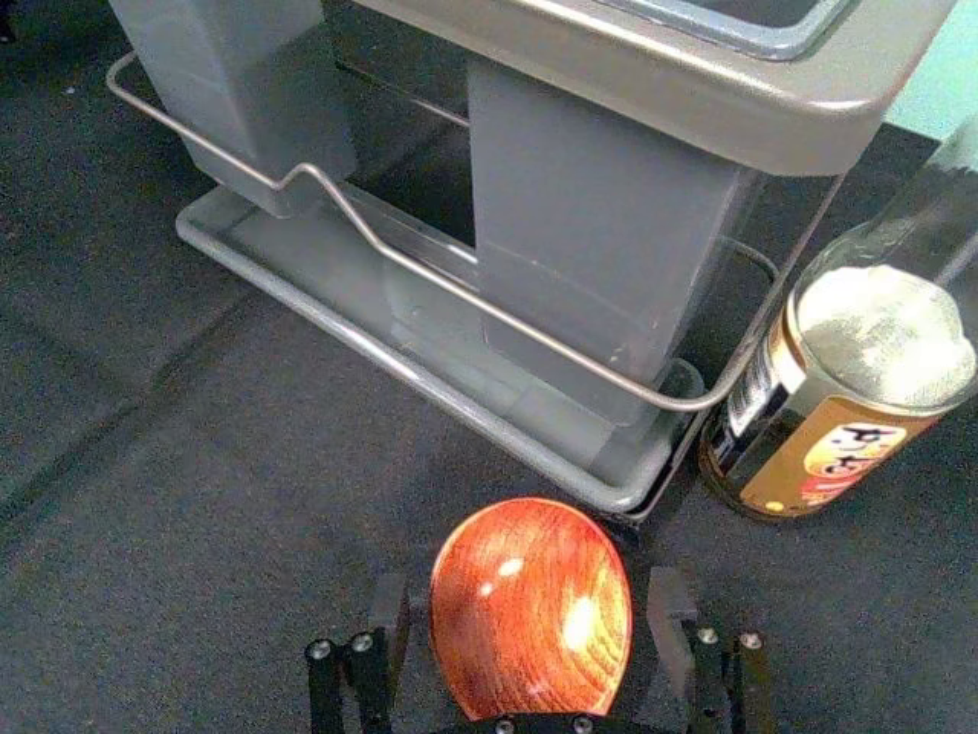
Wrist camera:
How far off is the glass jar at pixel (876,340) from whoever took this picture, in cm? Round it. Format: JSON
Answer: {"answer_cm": 14}
